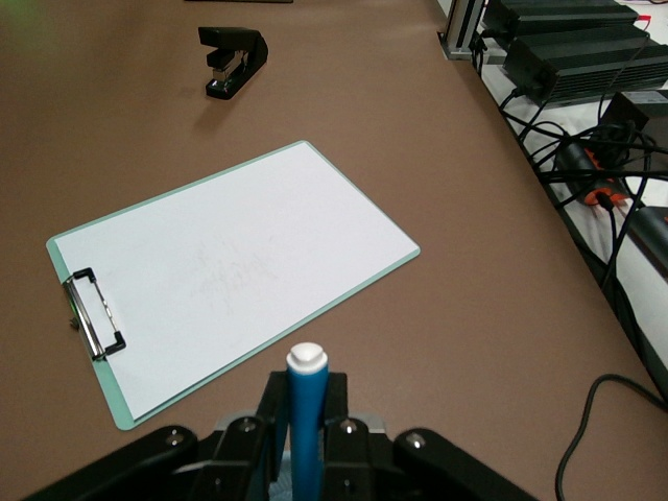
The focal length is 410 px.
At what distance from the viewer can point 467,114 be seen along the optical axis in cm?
58.9

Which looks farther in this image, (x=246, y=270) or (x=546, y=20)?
(x=546, y=20)

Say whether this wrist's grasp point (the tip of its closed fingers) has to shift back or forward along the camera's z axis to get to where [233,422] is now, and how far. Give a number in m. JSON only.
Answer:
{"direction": "back", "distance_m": 0.042}

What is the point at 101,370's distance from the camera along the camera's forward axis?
320mm

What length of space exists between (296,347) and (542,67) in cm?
64.0

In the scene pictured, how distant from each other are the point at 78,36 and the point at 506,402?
0.809m

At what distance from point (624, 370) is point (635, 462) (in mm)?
78

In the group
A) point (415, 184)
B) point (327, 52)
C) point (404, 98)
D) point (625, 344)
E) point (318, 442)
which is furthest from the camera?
point (327, 52)

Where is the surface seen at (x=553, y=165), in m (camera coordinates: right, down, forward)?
(0.272, -0.109, 0.503)

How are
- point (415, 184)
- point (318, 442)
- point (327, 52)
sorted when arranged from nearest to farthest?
1. point (318, 442)
2. point (415, 184)
3. point (327, 52)

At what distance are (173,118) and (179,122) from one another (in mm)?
13

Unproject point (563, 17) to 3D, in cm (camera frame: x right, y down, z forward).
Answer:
(40.0, -41.6, 70.7)

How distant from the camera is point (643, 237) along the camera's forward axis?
438 millimetres

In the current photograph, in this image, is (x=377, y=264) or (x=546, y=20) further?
(x=546, y=20)

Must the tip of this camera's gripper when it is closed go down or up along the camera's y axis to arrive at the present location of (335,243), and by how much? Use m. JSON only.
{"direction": "up", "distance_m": 0.069}

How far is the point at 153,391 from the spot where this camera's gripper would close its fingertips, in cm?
20.1

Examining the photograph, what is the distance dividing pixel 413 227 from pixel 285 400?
1.055 feet

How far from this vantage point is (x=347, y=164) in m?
0.500

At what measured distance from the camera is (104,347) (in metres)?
0.327

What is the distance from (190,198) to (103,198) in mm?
93

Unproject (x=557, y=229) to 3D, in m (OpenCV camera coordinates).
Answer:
(0.250, -0.026, 0.454)

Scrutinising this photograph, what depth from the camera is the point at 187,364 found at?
1.067ft

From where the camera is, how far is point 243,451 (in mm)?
107

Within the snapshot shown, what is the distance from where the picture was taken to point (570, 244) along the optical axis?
44.0cm

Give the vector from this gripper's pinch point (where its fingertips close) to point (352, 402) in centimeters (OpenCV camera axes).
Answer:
(2.3, 5.9, 15.5)

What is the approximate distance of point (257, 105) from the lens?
0.567 m
